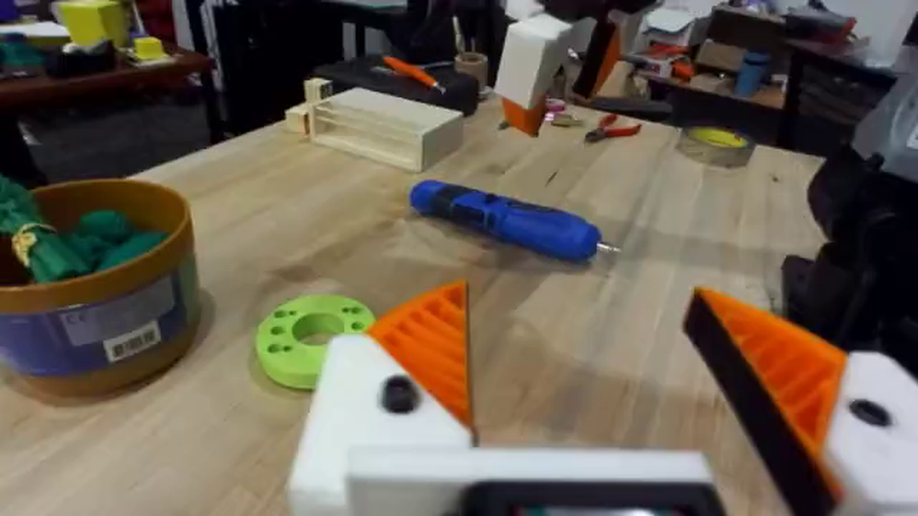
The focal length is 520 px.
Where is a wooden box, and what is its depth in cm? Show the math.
Location: (393, 129)
Edges: (310, 111), (458, 146)
Span in pixels = sqrt((458 - 310)^2 + (146 - 111)^2) = 152 px
Actual span: about 21.5 cm
Depth = focal length * actual span / span in pixels = 520 * 21.5 / 152 = 73.6 cm
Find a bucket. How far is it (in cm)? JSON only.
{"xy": [96, 328], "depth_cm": 31.0}
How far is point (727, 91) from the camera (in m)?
1.84
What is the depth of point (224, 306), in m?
0.43
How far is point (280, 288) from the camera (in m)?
0.46
